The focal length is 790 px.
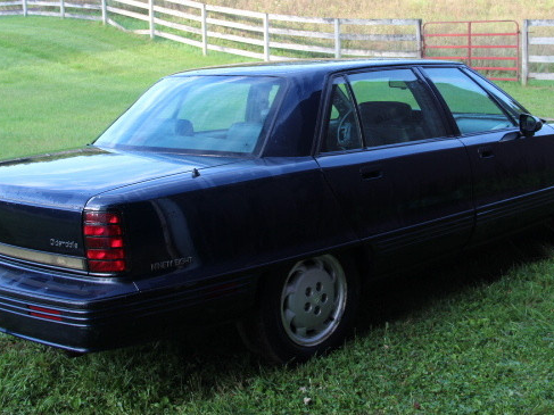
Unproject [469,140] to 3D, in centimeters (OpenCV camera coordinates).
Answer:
(110, -39, 453)

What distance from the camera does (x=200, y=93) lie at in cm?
430

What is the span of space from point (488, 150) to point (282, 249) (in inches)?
66.2

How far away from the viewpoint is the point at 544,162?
4969mm

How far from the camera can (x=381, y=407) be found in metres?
3.28

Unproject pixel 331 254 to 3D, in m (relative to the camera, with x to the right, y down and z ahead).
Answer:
(0.26, 0.22, 3.78)

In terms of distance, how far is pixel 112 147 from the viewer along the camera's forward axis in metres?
4.22

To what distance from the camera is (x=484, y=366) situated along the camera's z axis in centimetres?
354

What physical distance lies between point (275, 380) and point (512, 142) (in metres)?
2.19

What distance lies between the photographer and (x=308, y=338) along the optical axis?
3824 millimetres

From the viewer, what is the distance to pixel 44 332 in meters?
3.14

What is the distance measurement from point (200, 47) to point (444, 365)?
2133 cm

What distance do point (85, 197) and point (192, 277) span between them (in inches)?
20.8

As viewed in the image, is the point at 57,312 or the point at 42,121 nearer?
the point at 57,312

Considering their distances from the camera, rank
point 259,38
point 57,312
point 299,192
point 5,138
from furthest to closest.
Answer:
point 259,38, point 5,138, point 299,192, point 57,312

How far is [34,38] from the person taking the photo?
976 inches

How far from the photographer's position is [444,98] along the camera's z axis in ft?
15.0

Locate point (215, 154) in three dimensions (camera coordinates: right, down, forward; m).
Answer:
(-0.29, -0.26, 3.81)

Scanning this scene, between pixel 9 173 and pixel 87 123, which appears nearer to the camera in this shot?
pixel 9 173

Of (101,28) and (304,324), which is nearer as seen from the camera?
(304,324)

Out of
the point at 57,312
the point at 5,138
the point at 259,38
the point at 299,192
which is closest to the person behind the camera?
the point at 57,312

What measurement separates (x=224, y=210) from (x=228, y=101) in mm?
1042

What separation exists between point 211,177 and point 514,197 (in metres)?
2.16
